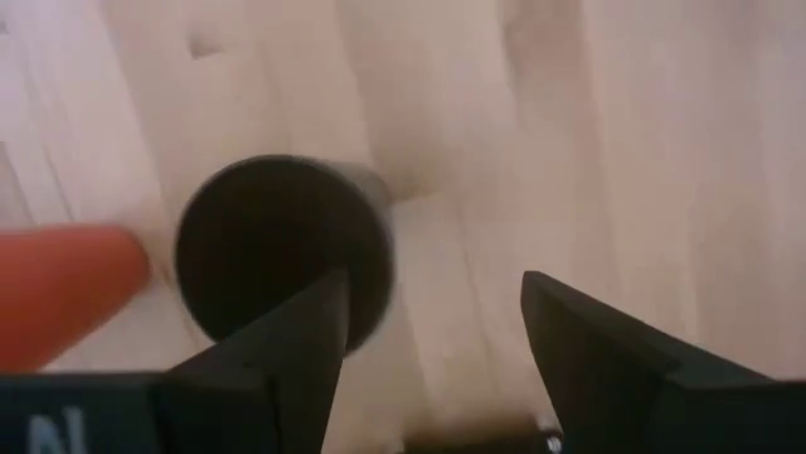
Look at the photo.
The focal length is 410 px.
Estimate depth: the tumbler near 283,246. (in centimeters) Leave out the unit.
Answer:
13.6
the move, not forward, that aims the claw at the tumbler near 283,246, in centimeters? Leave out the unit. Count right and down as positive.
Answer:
-5.0, -0.2
